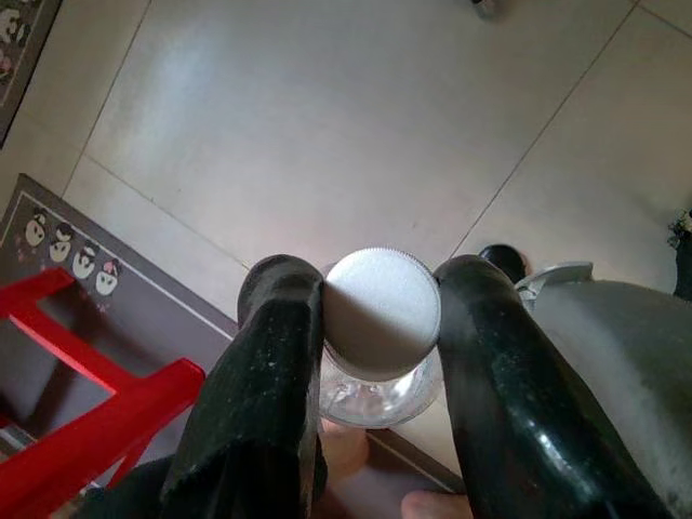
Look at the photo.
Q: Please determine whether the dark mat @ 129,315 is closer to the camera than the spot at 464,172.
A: No.
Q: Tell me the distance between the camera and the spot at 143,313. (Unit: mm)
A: 744
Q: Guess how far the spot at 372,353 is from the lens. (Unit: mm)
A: 91
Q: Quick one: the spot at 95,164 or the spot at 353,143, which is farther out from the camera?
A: spot at 95,164
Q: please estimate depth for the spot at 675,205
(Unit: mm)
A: 569
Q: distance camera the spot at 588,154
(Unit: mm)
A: 578
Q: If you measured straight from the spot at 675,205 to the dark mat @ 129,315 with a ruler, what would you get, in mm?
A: 832
